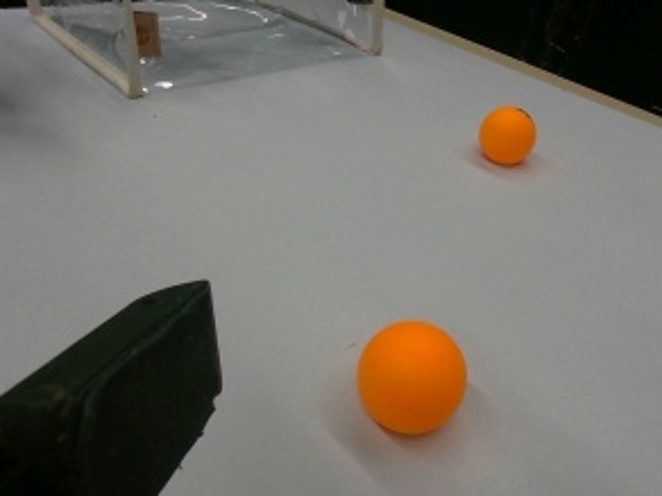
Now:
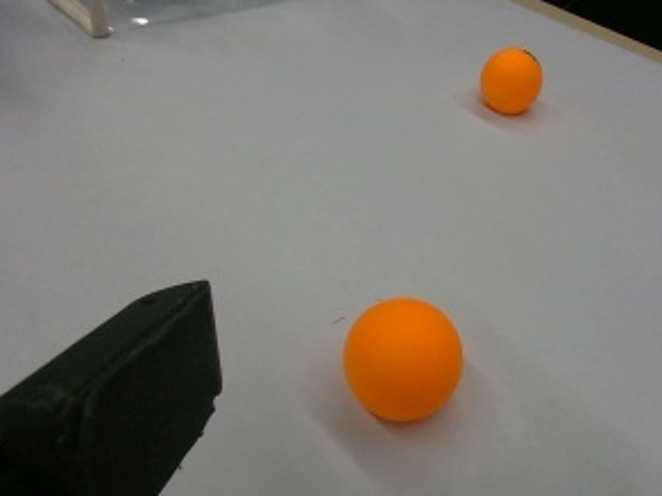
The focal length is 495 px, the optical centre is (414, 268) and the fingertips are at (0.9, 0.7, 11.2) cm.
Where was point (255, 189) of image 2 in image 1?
[270, 227]
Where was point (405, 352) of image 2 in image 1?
[414, 367]
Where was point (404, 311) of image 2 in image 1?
[413, 332]
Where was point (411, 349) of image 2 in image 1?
[420, 365]
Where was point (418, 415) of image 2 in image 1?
[425, 428]
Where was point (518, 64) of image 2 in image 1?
[513, 121]
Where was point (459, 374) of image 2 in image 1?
[463, 391]
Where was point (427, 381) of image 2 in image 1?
[434, 396]
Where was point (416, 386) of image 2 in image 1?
[423, 400]
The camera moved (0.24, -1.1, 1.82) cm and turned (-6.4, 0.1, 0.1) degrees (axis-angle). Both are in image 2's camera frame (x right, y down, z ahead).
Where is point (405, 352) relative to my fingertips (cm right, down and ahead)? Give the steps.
Same point in image 1: (414, 367)
Lens distortion: small
Without the rotation = (414, 367) rotated by (6.4, -0.1, -0.1) degrees = (413, 311)
Parallax in y = 311 − 352 = -41 px
Pixels from centre = 311 − 268 = 43 px
Depth = (focal length × move down − pixels from centre × move ahead) / parallax = (495 × (-1.1) − 43 × 1.82) / (-41) = (-544.5 − 78.26) / (-41) = -622.76 / (-41) = 15.2 cm
Right of the camera = (x − centre x) × depth / focal length = (405 − 414) × 15.2 / 495 = -0.3 cm
Down from the camera = (y − centre y) × depth / focal length = (352 − 268) × 15.2 / 495 = 2.6 cm
From the fingertips = (right, down, depth) − fingertips = (-0.3, 2.6, 15.2) − (0.9, 0.7, 11.2) = (-1.2, 1.9, 4.0) cm
Between the fingers? no
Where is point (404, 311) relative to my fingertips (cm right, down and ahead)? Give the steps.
Same point in image 1: (413, 332)
Lens distortion: small
Without the rotation = (413, 332) rotated by (6.4, -0.1, -0.1) degrees = (412, 276)
Parallax in y = 276 − 311 = -35 px
Pixels from centre = 276 − 268 = 8 px
Depth = (focal length × move down − pixels from centre × move ahead) / parallax = (495 × (-1.1) − 8 × 1.82) / (-35) = (-544.5 − 14.56) / (-35) = -559.06 / (-35) = 16.0 cm
Right of the camera = (x − centre x) × depth / focal length = (404 − 414) × 16.0 / 495 = -0.3 cm
Down from the camera = (y − centre y) × depth / focal length = (311 − 268) × 16.0 / 495 = 1.4 cm
From the fingertips = (right, down, depth) − fingertips = (-0.3, 1.4, 16.0) − (0.9, 0.7, 11.2) = (-1.2, 0.7, 4.8) cm
Between the fingers? no
